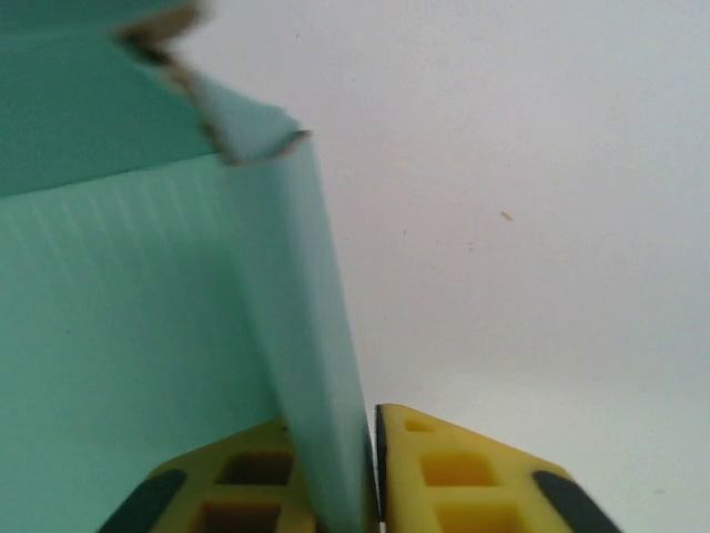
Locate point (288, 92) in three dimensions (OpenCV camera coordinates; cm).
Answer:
(-2.6, -6.6, 16.5)

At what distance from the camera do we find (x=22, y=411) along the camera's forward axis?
0.152 metres

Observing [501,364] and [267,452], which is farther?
[501,364]

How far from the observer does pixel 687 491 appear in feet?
0.595

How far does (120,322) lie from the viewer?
0.519ft

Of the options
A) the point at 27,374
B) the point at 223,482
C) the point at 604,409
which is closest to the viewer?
the point at 223,482

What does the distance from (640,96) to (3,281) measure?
0.918 ft

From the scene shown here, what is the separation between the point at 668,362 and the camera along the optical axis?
0.616 feet

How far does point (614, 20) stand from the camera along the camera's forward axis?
20.7 cm

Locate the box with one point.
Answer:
[300,333]

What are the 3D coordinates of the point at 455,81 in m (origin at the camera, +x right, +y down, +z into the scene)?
(0.041, -0.078, 0.183)

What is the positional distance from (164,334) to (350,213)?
0.269 feet

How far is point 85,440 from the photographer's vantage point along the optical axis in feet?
0.500

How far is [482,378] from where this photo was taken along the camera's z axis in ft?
0.550

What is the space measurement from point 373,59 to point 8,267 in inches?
6.21

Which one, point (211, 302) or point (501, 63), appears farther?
point (501, 63)

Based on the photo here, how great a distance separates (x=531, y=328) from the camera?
0.175 meters

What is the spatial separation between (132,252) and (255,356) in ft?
0.196
